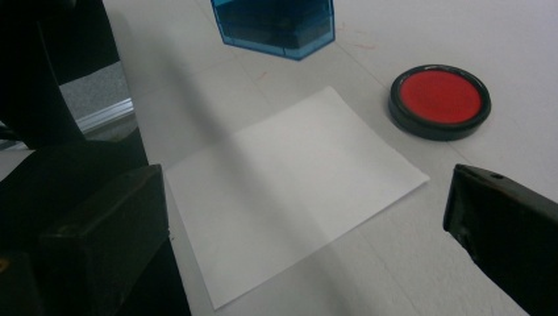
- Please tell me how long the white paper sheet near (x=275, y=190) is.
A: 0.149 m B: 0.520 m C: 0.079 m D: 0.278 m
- A: 0.149 m
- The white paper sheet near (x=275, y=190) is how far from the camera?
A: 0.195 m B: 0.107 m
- A: 0.195 m
